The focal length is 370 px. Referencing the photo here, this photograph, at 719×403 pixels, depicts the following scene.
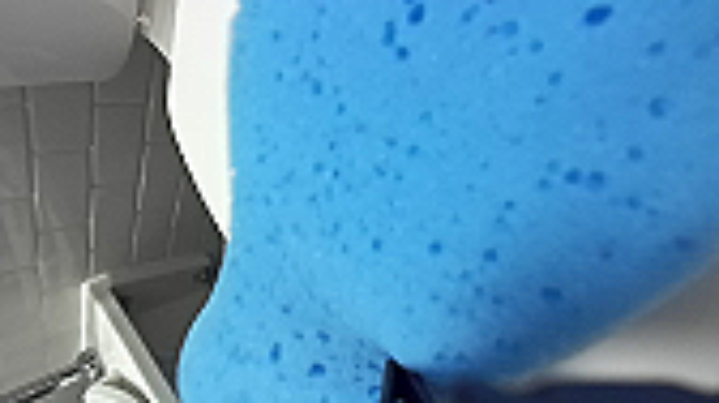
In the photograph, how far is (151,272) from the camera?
2.769 feet

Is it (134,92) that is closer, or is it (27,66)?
(27,66)

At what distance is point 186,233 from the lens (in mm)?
875

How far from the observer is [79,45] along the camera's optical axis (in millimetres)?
347

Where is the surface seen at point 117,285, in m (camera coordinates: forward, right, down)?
(0.785, -0.489, 0.169)

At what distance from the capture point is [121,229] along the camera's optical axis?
0.742 meters

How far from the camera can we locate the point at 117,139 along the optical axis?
24.34 inches

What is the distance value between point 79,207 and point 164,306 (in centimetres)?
38.0

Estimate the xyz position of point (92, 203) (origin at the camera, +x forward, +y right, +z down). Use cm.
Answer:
(66.1, -45.8, -0.2)

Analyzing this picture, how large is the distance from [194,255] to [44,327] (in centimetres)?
32.4

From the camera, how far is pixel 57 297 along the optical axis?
742mm

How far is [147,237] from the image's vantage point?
0.806m

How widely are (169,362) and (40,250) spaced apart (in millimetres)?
355

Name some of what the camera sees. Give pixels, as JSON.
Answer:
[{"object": "white lid", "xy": [203, 105]}]

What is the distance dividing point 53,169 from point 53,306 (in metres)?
0.340

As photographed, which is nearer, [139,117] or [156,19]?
[156,19]

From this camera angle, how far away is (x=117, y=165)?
64.7cm

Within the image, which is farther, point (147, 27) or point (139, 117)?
point (139, 117)
